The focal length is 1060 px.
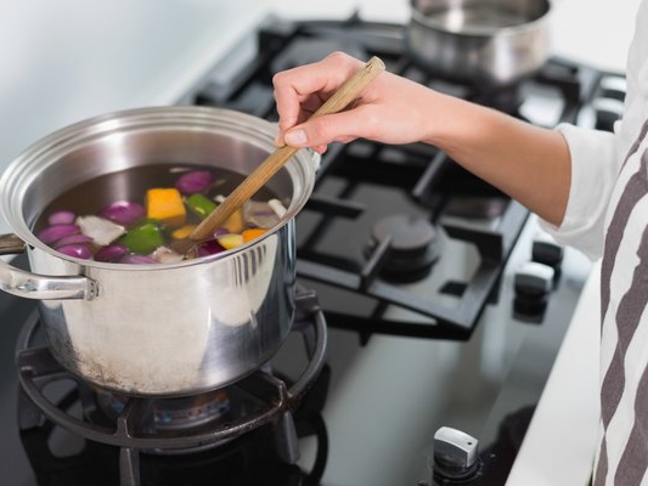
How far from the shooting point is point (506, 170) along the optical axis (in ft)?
3.41

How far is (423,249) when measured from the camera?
1.14 meters

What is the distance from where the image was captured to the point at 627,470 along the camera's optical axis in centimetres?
82

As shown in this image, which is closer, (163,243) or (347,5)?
(163,243)

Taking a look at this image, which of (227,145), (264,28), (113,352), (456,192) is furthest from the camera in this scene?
(264,28)

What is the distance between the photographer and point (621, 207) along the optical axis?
0.82 m

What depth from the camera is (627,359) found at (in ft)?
2.68

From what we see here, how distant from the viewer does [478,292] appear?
1.09m

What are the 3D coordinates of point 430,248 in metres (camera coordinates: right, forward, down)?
(0.12, 1.15, 0.01)

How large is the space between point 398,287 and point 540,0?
1.77ft

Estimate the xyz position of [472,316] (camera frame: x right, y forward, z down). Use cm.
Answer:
(15, 107, 7)

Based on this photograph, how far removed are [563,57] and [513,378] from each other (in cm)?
64

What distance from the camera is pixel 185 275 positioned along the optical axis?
31.9 inches

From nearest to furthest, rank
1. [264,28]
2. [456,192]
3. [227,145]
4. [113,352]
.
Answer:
[113,352] < [227,145] < [456,192] < [264,28]

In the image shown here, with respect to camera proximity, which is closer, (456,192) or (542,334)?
(542,334)

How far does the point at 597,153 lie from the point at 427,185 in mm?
246

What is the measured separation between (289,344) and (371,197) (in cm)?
29

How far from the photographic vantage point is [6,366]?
1.04 m

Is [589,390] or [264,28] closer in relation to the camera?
[589,390]

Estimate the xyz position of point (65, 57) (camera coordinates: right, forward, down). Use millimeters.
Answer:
(-304, 1242, -217)

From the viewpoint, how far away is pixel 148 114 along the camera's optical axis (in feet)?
3.36

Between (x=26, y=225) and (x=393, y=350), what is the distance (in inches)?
15.0

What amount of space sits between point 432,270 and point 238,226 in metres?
0.25
